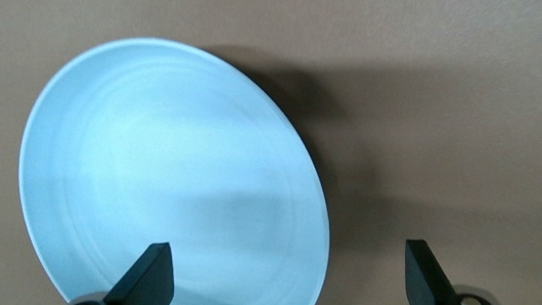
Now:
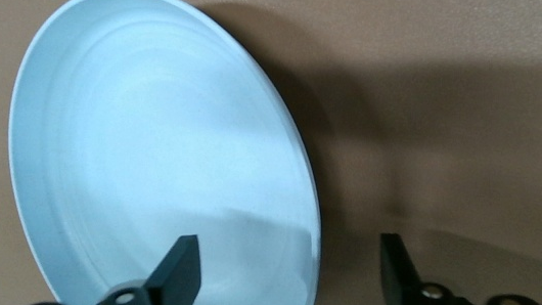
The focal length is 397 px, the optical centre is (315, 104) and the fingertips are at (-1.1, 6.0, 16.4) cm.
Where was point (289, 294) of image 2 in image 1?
[302, 263]
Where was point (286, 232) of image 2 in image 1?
[290, 205]
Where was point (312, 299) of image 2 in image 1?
[322, 264]
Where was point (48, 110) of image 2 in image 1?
[57, 134]
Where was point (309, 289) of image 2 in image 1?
[321, 255]
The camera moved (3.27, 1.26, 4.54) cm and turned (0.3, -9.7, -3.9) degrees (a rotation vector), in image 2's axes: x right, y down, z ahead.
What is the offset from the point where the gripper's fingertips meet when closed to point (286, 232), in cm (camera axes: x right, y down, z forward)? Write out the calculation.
Same point in image 1: (290, 205)
Lens distortion: small
With the camera's turn undone = (290, 205) rotated by (-0.3, 9.7, 3.9) degrees = (350, 208)
Parallax in x = 350 - 286 = 64 px
Pixels from centre = 350 - 315 = 35 px
Depth = (focal length * move right - pixels from centre * move ahead) / parallax = (397 * 3.27 - 35 * 4.54) / 64 = (1298.19 - 158.9) / 64 = 1139.29 / 64 = 17.8 cm
Right of the camera = (x - centre x) * depth / focal length = (286 - 315) * 17.8 / 397 = -1.3 cm
Down from the camera = (y - centre y) * depth / focal length = (232 - 104) * 17.8 / 397 = 5.7 cm
Offset = (right, down, depth) - fingertips = (-1.3, 5.7, 17.8) - (-1.1, 6.0, 16.4) = (-0.2, -0.3, 1.4) cm
Between the fingers? maybe
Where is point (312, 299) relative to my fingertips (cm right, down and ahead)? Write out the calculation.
Same point in image 1: (322, 264)
Lens distortion: small
With the camera's turn undone = (322, 264) rotated by (-0.3, 9.7, 3.9) degrees = (379, 271)
Parallax in x = 379 - 312 = 67 px
Pixels from centre = 379 - 315 = 64 px
Depth = (focal length * move right - pixels from centre * move ahead) / parallax = (397 * 3.27 - 64 * 4.54) / 67 = (1298.19 - 290.56) / 67 = 1007.63 / 67 = 15.0 cm
Right of the camera = (x - centre x) * depth / focal length = (312 - 315) * 15.0 / 397 = -0.1 cm
Down from the camera = (y - centre y) * depth / focal length = (299 - 104) * 15.0 / 397 = 7.4 cm
Offset = (right, down, depth) - fingertips = (-0.1, 7.4, 15.0) - (-1.1, 6.0, 16.4) = (1.0, 1.4, -1.4) cm
Between the fingers? maybe
